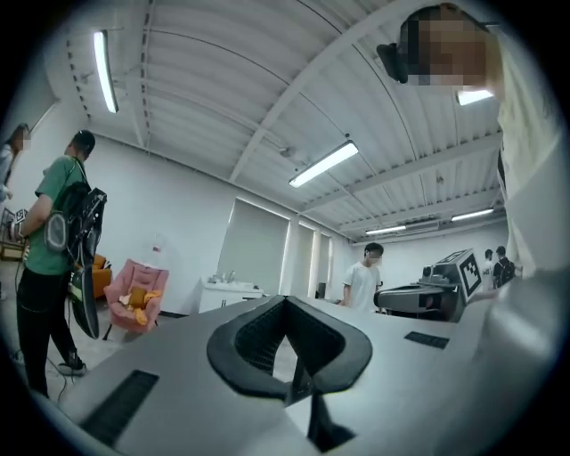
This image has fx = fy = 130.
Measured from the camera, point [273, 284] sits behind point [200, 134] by 1.4 meters.
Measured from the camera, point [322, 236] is 4.5 meters away.
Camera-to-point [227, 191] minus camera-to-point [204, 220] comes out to 0.4 meters.
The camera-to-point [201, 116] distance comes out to 1.4 meters.
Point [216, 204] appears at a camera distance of 2.6 meters.
